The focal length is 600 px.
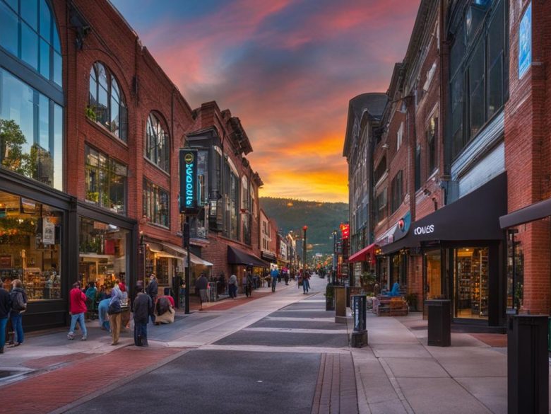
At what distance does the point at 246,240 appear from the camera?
205 ft

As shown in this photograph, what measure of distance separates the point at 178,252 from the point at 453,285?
58.0ft

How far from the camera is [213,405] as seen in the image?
8368 mm

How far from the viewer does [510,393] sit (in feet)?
22.3

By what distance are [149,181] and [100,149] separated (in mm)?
6607

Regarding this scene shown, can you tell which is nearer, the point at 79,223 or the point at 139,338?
the point at 139,338

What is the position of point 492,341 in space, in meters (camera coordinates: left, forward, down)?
(-5.14, 14.27, 3.19)

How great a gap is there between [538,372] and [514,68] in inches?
333

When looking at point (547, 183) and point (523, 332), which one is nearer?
point (523, 332)

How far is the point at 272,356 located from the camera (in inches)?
511

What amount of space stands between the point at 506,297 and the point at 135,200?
58.3ft

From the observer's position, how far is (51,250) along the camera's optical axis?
19642mm

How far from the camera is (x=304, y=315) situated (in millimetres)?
23557

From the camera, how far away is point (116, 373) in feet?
36.0

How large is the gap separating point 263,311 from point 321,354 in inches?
521

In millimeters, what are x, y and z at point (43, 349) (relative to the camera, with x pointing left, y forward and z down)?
(5476, 14080, 3367)

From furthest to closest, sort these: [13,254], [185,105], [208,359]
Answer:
[185,105] > [13,254] > [208,359]

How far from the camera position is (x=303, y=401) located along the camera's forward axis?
8.63 m

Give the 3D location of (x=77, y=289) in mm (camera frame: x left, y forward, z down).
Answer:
(5483, 16517, 2267)

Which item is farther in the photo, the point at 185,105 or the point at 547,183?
the point at 185,105

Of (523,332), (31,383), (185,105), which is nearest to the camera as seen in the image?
(523,332)

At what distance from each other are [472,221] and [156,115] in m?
21.1

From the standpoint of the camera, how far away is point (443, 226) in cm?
1553
